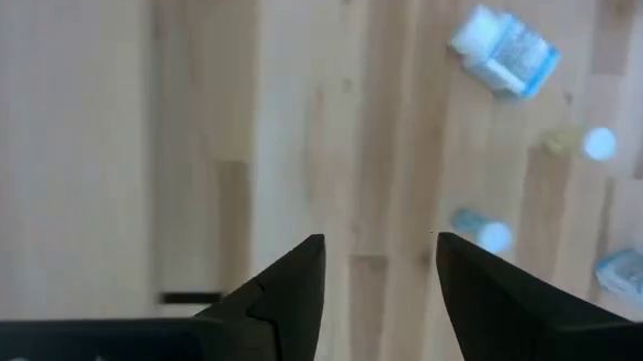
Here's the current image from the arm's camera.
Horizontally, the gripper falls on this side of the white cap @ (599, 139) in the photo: left
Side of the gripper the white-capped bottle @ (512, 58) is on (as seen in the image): right
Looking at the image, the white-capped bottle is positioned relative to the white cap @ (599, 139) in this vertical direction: up.
